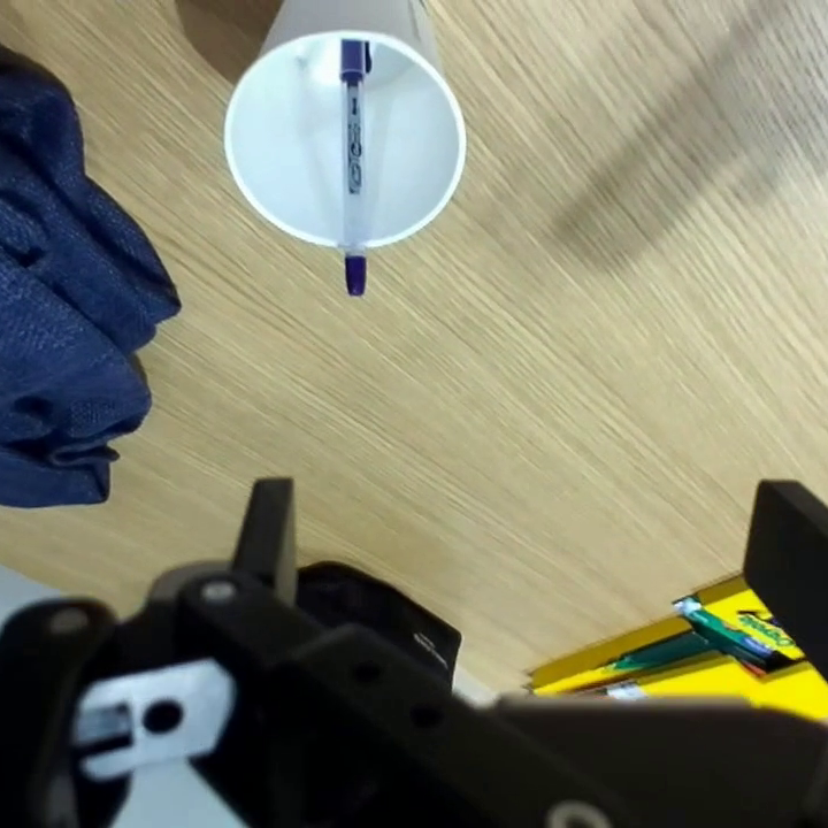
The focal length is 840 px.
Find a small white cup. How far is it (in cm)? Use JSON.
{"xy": [285, 110], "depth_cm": 34.6}
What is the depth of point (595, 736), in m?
0.091
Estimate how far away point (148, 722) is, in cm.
11.3
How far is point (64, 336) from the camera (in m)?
0.447
